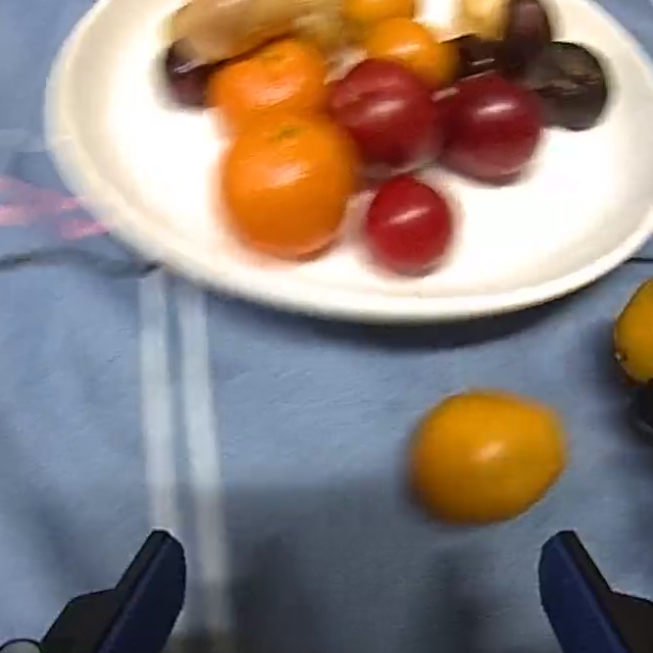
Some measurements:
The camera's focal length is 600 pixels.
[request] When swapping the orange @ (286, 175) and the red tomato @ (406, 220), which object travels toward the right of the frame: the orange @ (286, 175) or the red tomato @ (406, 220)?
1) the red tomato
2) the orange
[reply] 2)
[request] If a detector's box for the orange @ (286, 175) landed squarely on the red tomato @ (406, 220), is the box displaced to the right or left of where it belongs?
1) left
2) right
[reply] 2)
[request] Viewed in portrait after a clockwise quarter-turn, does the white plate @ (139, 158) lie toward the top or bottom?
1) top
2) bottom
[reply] 1)
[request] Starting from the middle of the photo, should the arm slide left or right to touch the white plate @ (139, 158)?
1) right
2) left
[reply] 2)
